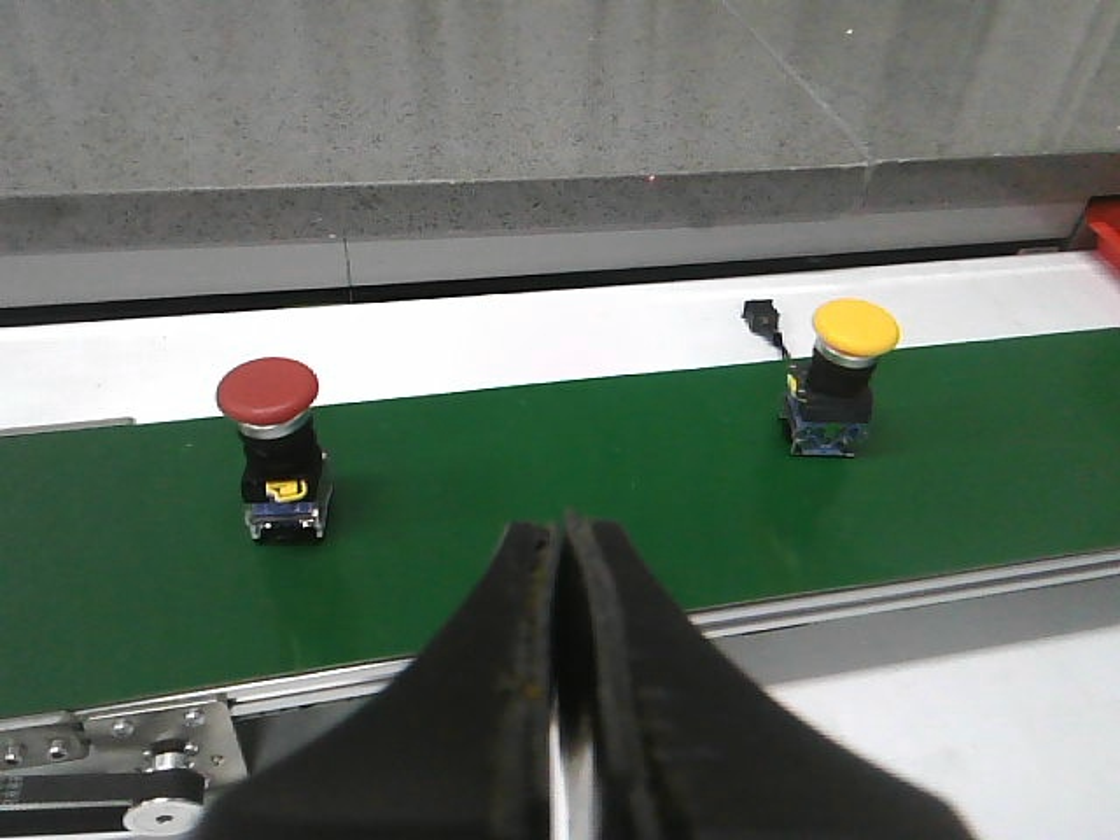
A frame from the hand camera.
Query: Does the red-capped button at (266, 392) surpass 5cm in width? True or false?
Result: False.
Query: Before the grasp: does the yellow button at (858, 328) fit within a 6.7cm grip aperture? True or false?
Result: True.
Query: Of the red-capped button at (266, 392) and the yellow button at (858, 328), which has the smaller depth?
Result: The red-capped button.
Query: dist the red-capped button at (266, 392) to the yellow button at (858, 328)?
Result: About 25.7cm.
